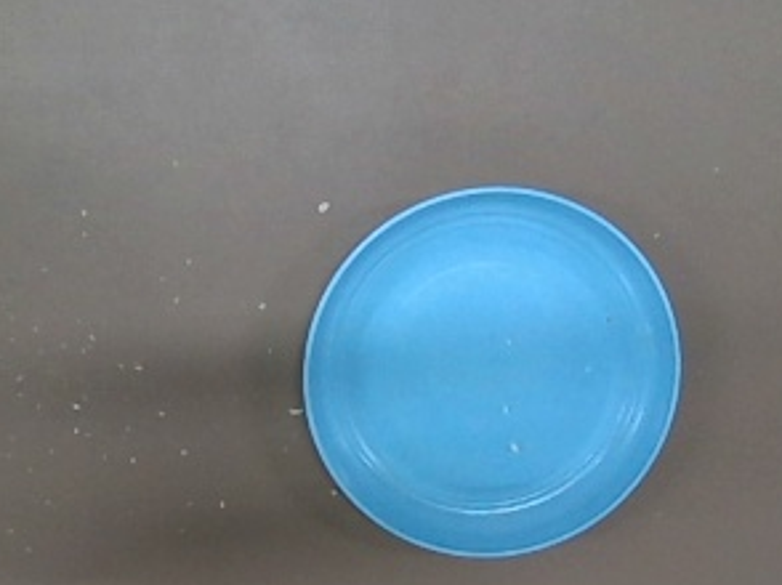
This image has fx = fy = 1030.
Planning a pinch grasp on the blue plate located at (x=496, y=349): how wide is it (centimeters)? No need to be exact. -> It's about 20 centimeters across.
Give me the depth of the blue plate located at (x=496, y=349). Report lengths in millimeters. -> About 558 millimeters from the camera.
